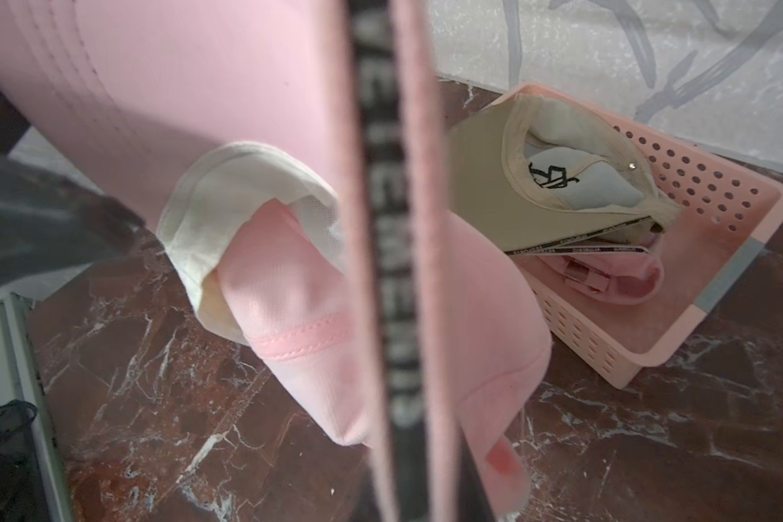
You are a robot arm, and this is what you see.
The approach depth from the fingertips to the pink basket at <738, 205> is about 262 mm.
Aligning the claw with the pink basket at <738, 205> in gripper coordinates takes 299 mm to the right and 71 mm down.
